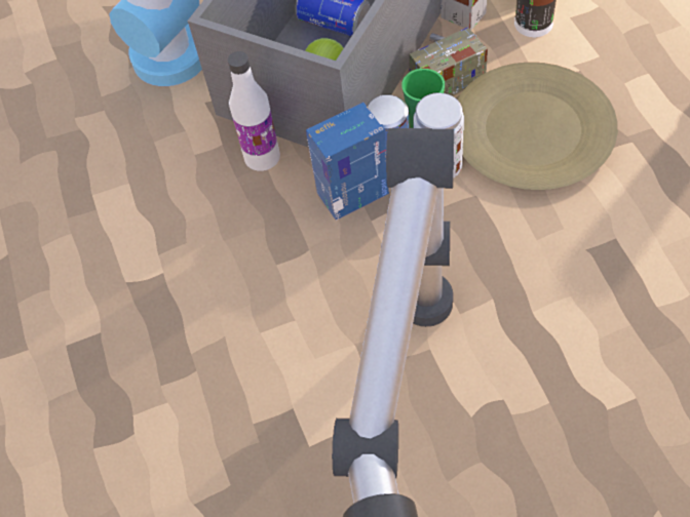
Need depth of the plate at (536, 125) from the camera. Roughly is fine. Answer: About 1.6 m.
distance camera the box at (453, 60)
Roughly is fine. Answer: Somewhere near 1.6 m.
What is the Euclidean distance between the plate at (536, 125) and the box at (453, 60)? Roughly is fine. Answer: The distance is about 0.2 m.
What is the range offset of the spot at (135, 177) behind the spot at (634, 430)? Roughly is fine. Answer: My estimate is 0.3 m.
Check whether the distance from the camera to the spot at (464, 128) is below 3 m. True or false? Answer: true
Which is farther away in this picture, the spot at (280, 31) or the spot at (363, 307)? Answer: The spot at (280, 31), I'd say.
